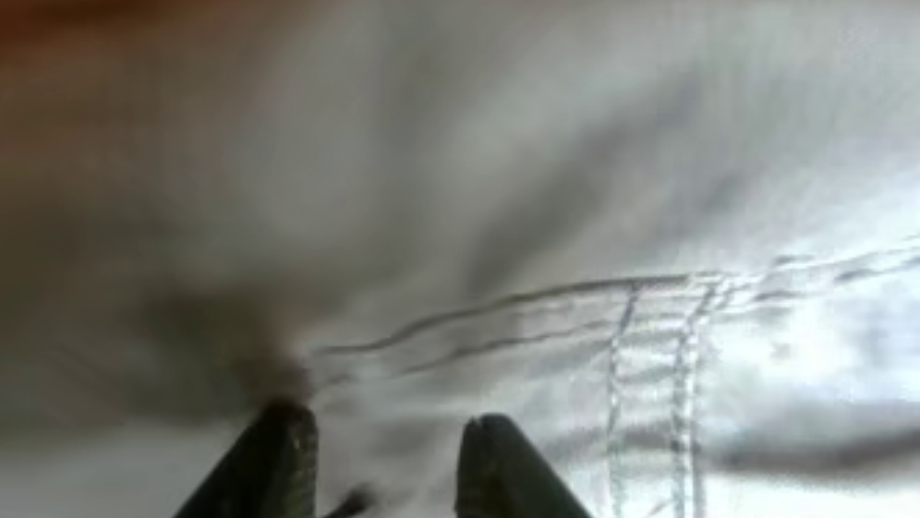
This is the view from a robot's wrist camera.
Question: How should I move — left/right, up/down — so the gripper aims at the grey cloth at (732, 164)? No need to be exact.
Answer: 44 millimeters right, 18 millimeters up

Question: how far do the fingers have to go forward to get to the grey cloth
No need to be exact.
Answer: around 30 millimeters

